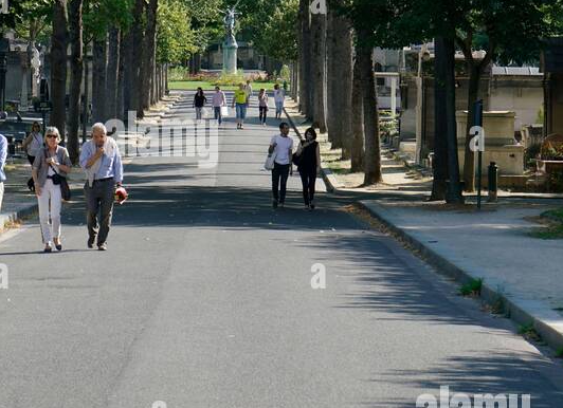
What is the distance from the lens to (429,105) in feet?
172

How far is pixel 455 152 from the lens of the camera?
112 feet

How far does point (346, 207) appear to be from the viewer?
34502 millimetres

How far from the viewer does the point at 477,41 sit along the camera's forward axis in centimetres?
5288

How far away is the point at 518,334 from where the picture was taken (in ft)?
47.4

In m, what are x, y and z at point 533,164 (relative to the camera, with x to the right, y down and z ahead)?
(6.89, -1.09, 42.79)

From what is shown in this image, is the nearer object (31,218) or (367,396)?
(367,396)

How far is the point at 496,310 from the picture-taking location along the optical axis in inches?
644

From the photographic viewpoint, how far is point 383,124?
7231 cm

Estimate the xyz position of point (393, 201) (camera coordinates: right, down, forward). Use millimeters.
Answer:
(2519, -62, 35181)

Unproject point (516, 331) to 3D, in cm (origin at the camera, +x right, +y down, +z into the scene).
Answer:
(220, 119, 1464)

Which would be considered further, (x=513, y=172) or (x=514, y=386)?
(x=513, y=172)

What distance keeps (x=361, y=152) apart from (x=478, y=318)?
3445 centimetres

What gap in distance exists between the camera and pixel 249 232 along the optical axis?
26.7 metres

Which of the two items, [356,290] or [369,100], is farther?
[369,100]

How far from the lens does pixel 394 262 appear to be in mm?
21761

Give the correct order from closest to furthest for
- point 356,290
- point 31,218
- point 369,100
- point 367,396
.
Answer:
point 367,396 → point 356,290 → point 31,218 → point 369,100

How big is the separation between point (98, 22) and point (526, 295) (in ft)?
111

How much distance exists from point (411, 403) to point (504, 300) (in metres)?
6.09

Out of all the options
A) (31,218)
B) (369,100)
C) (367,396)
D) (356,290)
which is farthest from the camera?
(369,100)

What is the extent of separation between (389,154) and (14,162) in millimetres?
15358

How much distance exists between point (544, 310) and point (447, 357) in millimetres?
2785

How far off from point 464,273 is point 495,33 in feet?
45.7
